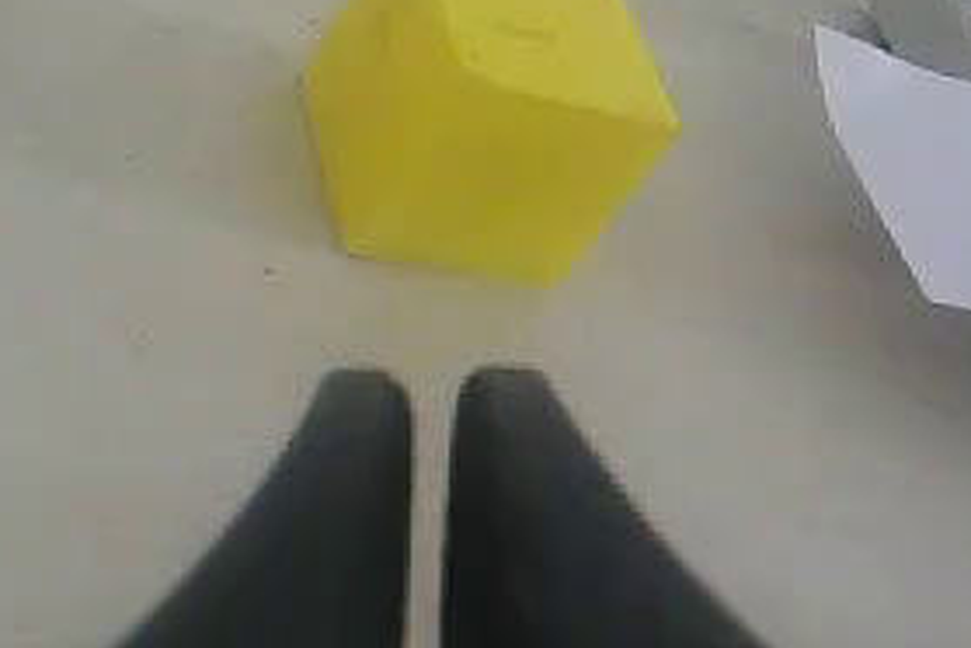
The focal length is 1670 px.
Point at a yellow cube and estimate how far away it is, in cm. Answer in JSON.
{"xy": [485, 106], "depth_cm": 36.6}
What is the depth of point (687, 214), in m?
0.48
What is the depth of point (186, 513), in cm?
32.1
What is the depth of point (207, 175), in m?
0.39
